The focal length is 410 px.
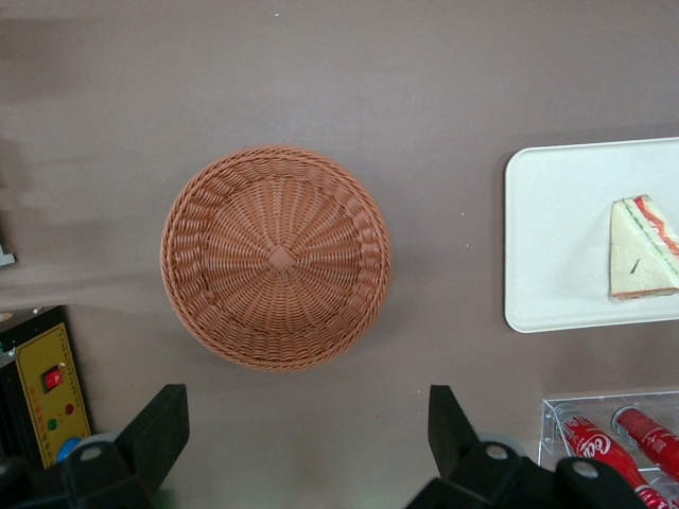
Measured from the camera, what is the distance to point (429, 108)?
0.55m

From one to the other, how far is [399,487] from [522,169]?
0.52 metres

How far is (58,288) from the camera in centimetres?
57.5

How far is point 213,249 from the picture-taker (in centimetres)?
56.1

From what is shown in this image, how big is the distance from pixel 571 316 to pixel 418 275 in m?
0.24

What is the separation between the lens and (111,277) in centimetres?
57.5

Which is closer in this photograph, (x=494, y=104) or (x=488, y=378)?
(x=494, y=104)

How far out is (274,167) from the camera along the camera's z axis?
52.4cm

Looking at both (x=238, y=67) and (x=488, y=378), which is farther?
(x=488, y=378)

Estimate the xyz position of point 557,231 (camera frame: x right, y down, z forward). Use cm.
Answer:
(30.7, -4.1, 58.5)

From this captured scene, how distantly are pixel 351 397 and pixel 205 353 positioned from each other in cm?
22.8

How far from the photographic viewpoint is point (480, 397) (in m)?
0.63

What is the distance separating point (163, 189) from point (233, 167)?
0.391ft

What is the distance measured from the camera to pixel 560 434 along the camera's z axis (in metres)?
0.60

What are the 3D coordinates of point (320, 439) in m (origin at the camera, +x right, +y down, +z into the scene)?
(-0.033, 0.278, 0.636)

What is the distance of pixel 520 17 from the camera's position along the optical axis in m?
0.53

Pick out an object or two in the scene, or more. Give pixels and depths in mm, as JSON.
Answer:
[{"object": "basket", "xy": [278, 258], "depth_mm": 566}, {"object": "sandwich", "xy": [642, 248], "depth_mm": 532}, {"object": "tray", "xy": [552, 244], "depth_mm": 588}]
